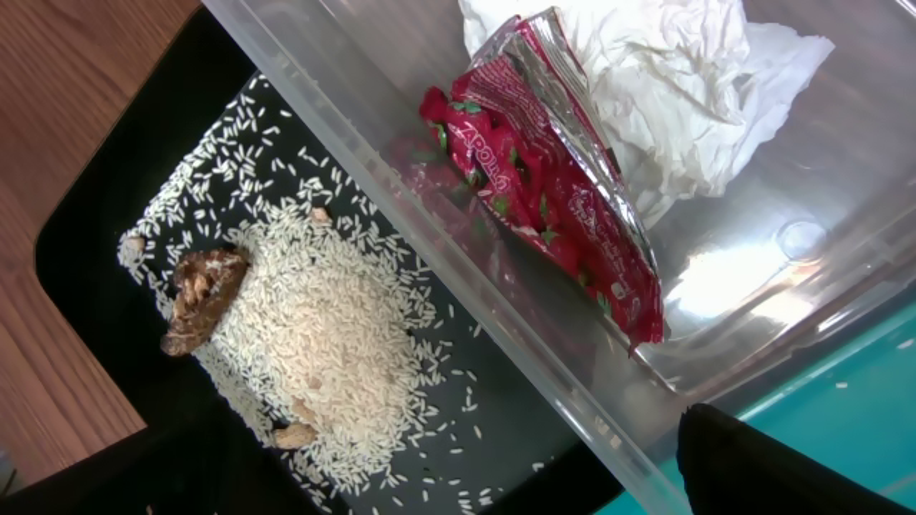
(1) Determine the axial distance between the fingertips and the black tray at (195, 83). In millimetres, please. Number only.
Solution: 173
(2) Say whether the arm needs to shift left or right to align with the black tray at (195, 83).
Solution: left
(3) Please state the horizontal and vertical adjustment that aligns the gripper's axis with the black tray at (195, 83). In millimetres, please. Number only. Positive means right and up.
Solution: -131, 50
